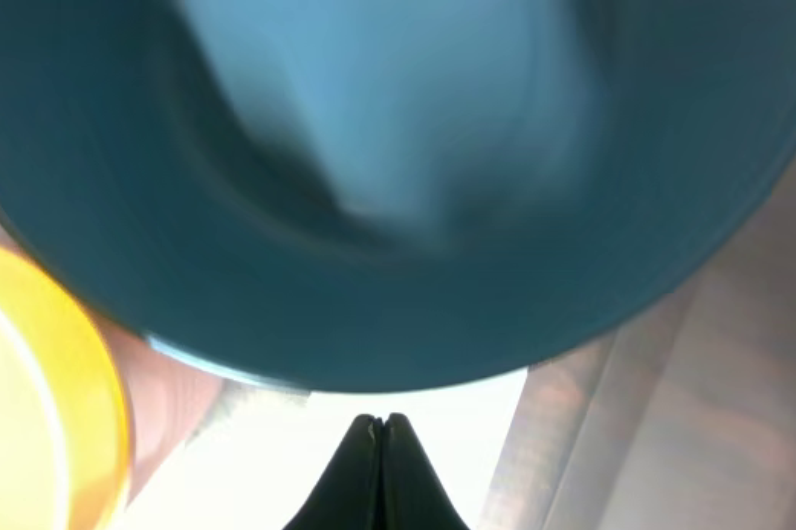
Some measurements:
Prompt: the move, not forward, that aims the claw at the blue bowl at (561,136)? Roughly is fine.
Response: Right by 5cm; up by 5cm

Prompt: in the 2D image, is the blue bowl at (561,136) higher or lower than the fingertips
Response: Higher

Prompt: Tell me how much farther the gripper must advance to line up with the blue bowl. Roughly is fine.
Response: 7cm

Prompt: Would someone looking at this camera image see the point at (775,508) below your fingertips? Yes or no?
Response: Yes

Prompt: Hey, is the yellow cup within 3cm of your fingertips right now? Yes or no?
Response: No

